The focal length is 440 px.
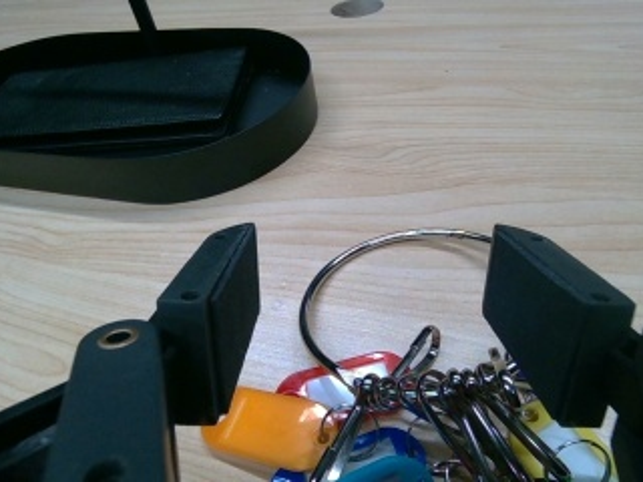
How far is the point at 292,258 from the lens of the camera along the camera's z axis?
19.5 centimetres

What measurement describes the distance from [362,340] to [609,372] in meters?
0.098

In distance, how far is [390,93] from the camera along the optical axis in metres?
0.284

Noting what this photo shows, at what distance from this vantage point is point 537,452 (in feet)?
0.368

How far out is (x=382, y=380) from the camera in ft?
0.413

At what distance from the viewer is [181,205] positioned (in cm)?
23.3

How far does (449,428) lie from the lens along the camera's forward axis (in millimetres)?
119

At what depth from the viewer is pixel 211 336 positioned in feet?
0.241

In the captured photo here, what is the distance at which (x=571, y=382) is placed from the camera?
72mm

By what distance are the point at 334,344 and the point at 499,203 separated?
0.337 ft

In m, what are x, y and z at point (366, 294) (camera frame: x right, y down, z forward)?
(0.018, 0.021, 0.175)

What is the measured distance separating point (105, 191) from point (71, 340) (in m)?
0.091

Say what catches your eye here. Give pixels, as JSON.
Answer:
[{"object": "key ring", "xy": [394, 292]}]

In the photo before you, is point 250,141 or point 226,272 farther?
point 250,141

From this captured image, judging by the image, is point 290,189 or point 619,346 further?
point 290,189

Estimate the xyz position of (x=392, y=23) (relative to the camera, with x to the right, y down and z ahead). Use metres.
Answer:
(0.060, -0.183, 0.364)

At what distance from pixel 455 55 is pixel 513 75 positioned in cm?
4.9

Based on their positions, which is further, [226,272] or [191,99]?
[191,99]
